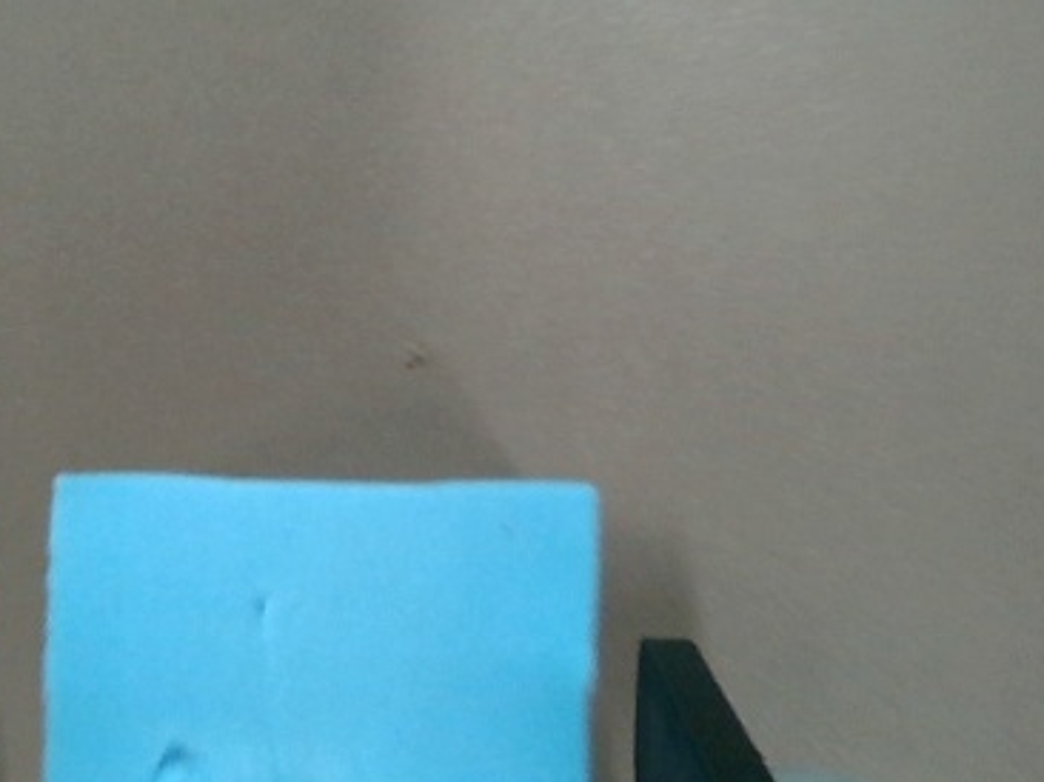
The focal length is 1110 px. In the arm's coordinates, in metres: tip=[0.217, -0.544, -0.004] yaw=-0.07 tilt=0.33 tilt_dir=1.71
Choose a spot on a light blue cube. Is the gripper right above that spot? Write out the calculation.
Light blue cube: pixel (320, 714)
Going straight down, the gripper lands at: (310, 701)
Error right in the picture ~ 0.005 m
Error up in the picture ~ 0.002 m
Picture right, in the arm's axes = (cos(yaw), sin(yaw)) = (cos(-0.07), sin(-0.07)) = (0.998, -0.070)
Picture up, in the arm's axes = (-sin(yaw), cos(yaw)) = (0.070, 0.998)
Move = error right * picture right + error up * picture up = 0.005 * (0.998, -0.070) + 0.002 * (0.070, 0.998) = (0.005, 0.002) m
Target = tip + move = (0.217, -0.544) + (0.005, 0.002) = (0.222, -0.542) m
Length of the move = sqrt(0.005**2 + 0.002**2) = 0.005 m
Lined up (within 0.02 m)? 0.005 < 0.02, so yes
